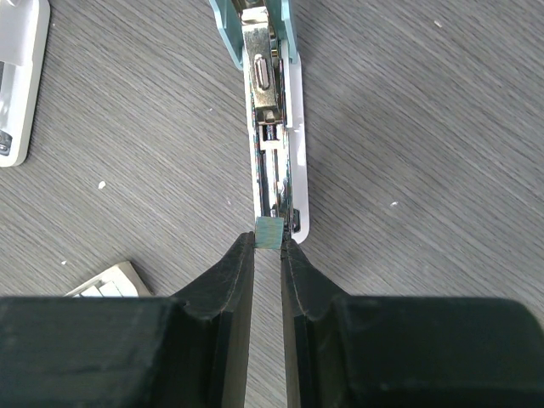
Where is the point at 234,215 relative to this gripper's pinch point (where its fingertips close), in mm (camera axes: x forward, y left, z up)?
(44, 20, 11)

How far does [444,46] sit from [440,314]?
0.558 ft

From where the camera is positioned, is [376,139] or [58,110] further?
[58,110]

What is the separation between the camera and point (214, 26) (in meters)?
0.178

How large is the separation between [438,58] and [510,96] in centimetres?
4.0

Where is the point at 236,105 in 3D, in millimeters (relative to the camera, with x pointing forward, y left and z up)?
(183, 20, 54)

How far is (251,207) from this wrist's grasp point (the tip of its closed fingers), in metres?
0.046

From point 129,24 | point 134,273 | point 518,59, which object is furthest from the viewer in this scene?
point 134,273

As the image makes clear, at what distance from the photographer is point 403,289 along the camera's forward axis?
185 mm

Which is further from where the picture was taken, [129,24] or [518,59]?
[129,24]

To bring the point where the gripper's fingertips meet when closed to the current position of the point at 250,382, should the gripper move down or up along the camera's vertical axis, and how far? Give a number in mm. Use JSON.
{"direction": "down", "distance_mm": 96}

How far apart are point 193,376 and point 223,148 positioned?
0.150m

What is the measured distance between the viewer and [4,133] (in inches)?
7.71

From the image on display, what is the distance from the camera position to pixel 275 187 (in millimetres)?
160

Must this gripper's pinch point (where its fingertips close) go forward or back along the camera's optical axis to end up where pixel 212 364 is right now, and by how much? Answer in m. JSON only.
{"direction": "back", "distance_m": 0.093}

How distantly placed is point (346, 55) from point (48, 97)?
0.178 metres

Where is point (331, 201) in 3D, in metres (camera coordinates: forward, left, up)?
(0.183, -0.032, 0.001)

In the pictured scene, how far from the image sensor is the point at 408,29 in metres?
0.163

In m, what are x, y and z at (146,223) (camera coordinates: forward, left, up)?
(0.204, 0.078, -0.012)

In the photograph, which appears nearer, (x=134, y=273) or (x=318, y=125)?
(x=318, y=125)

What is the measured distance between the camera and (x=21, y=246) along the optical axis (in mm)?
222

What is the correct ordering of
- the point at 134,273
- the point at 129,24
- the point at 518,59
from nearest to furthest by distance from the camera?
1. the point at 518,59
2. the point at 129,24
3. the point at 134,273

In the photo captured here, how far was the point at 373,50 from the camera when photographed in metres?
0.167

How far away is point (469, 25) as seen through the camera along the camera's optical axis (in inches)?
6.24

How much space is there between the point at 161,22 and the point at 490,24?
167 millimetres

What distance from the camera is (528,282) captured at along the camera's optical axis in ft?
0.570

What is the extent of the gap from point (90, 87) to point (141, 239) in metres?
0.095
